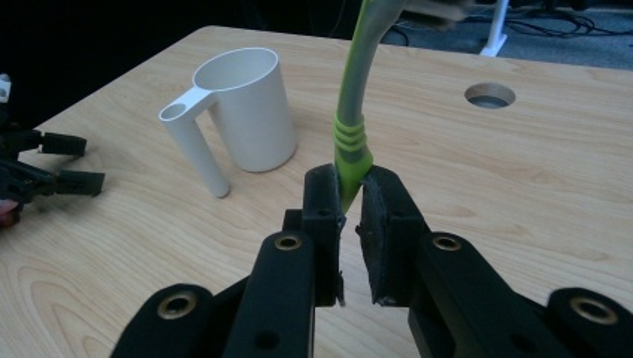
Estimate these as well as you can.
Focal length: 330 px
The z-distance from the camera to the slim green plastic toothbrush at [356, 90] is 0.086m.
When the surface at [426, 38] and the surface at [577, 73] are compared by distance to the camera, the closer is the surface at [577, 73].
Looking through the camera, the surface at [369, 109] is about 0.367m away.
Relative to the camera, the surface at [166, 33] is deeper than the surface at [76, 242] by 0.885m.
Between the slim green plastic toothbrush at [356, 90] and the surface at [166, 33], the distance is 1.336m.
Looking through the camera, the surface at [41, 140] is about 0.365m away.
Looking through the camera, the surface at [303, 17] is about 1.724m away.
